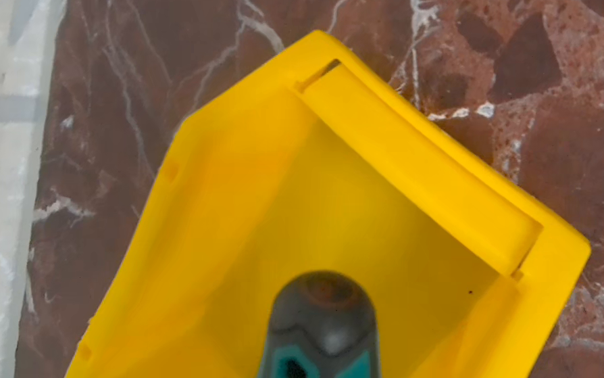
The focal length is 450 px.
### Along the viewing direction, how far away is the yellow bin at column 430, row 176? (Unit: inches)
Roughly 5.9 in

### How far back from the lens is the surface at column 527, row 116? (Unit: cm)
Roughly 17.0 cm

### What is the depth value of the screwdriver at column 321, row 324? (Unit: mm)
Roughly 72 mm

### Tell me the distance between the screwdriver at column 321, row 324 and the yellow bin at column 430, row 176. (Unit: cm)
Roughly 9.1 cm

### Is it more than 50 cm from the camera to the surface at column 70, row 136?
No

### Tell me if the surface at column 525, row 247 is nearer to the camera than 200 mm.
Yes

